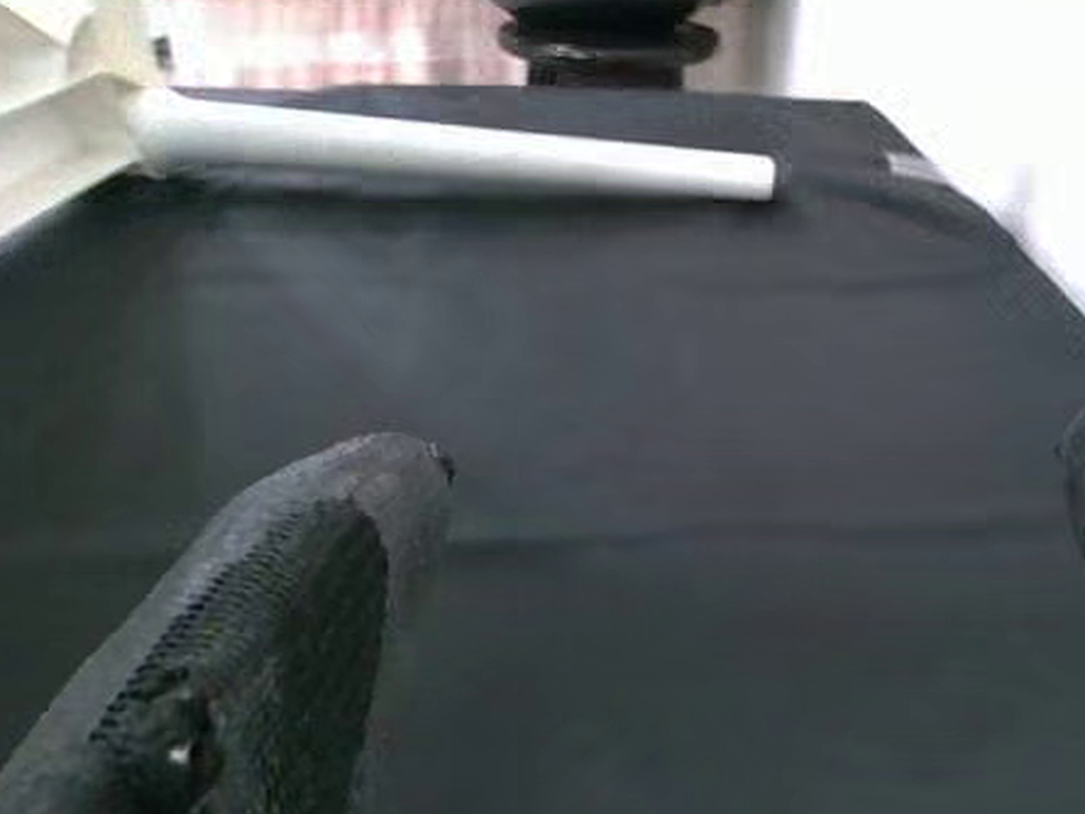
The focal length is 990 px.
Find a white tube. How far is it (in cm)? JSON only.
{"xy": [182, 133], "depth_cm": 58.3}
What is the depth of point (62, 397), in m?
0.399
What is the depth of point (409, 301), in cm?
50.1
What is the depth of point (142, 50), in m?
0.562
